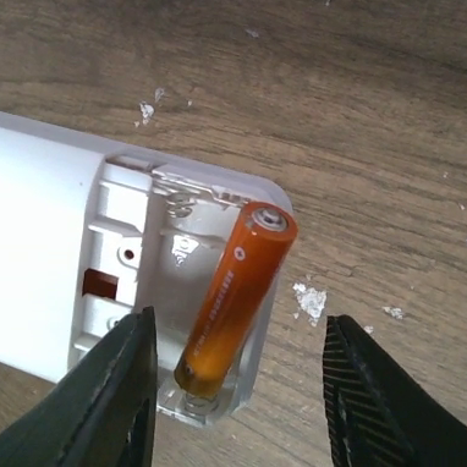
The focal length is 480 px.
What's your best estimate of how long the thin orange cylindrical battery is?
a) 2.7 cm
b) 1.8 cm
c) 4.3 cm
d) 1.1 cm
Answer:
c)
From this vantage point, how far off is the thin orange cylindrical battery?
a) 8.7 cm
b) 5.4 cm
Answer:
a)
